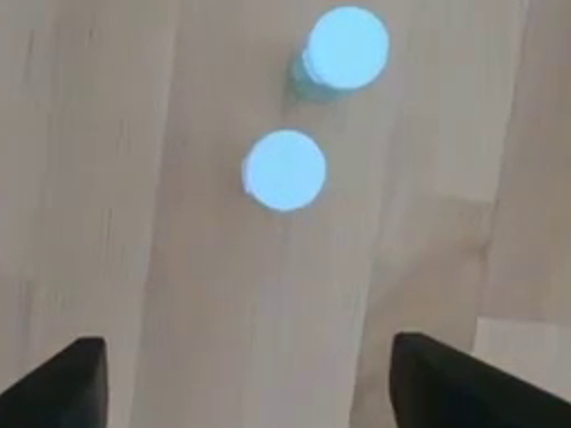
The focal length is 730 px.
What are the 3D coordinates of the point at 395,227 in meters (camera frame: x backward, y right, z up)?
(-0.313, 0.045, -0.006)

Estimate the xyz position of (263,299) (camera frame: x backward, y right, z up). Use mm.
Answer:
(-307, -10, -36)

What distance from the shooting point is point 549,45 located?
1.041 ft

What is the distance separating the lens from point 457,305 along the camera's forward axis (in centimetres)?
31.8

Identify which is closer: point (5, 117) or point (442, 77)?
point (5, 117)

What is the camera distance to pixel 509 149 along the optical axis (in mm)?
317

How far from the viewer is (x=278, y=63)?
30.3cm

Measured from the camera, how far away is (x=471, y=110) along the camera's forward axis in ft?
1.03

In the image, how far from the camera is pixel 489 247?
31.9 centimetres

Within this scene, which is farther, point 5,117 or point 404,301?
point 404,301

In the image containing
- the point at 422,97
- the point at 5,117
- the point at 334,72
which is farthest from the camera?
the point at 422,97

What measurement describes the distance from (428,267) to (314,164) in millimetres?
96

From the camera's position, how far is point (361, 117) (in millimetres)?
308

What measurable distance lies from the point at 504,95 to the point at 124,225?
0.547 feet

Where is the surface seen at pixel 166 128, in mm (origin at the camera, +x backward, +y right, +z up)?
(-298, -50, 35)

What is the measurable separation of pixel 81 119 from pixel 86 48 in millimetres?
29

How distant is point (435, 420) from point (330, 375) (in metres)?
0.22

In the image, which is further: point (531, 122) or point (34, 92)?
point (531, 122)

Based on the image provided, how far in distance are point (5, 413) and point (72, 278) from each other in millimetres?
229

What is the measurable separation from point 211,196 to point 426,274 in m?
0.10

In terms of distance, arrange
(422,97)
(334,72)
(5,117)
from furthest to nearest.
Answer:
1. (422,97)
2. (5,117)
3. (334,72)

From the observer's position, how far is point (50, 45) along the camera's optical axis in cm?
29.0

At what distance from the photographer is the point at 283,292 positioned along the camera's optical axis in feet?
1.01
